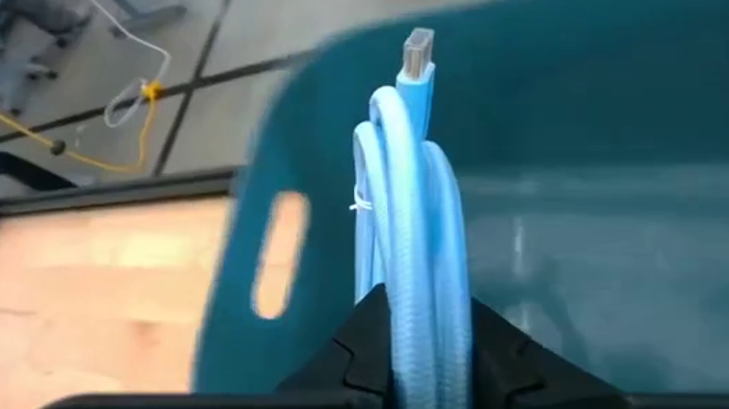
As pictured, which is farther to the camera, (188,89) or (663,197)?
(188,89)

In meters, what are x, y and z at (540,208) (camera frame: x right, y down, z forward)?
(0.094, 0.002, 0.239)

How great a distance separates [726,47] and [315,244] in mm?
187

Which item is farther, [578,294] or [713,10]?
[578,294]

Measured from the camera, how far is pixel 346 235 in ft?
0.782

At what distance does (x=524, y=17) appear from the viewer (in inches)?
7.18

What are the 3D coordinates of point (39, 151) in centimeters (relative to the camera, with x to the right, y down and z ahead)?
(-184.9, -29.9, 256.0)

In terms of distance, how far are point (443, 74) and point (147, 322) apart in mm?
313

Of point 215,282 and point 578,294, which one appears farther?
point 578,294

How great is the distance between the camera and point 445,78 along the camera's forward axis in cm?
21.3

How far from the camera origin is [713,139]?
0.197 metres

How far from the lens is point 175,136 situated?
2.073m

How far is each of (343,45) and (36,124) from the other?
3485 mm

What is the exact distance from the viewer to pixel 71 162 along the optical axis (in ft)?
7.804

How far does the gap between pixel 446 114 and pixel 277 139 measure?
0.280 ft

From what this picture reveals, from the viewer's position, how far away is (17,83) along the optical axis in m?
3.243

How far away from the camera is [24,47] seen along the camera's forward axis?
3.639m

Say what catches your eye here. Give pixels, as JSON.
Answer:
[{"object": "light blue USB cable", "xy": [411, 233]}]
